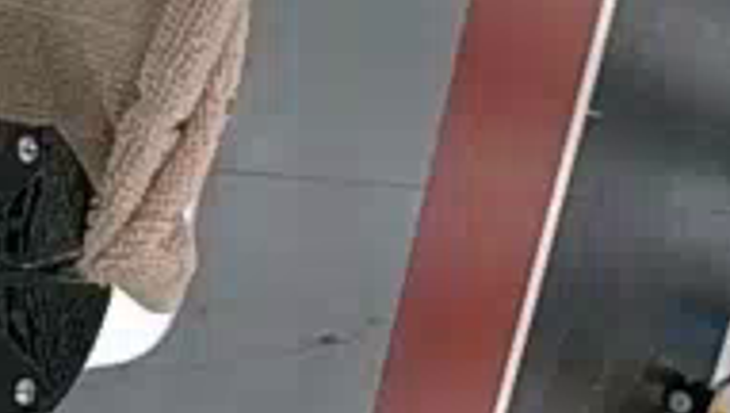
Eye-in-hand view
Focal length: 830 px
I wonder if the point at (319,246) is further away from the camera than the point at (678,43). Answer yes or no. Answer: No
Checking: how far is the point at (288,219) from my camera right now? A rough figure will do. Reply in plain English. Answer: The depth of the point at (288,219) is 183 cm.
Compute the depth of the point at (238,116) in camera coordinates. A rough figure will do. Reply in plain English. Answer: The estimated depth of the point at (238,116) from the camera is 163 cm.
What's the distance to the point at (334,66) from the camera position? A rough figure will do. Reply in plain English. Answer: The depth of the point at (334,66) is 183 cm.
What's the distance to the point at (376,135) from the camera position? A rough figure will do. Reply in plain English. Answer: The photo places the point at (376,135) at a depth of 202 cm.
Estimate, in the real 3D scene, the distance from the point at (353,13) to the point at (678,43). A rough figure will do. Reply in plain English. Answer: The vector from the point at (353,13) to the point at (678,43) has a length of 221 cm.
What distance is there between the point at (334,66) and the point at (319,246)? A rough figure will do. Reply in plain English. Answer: Straight-line distance, the point at (334,66) to the point at (319,246): 42 cm.
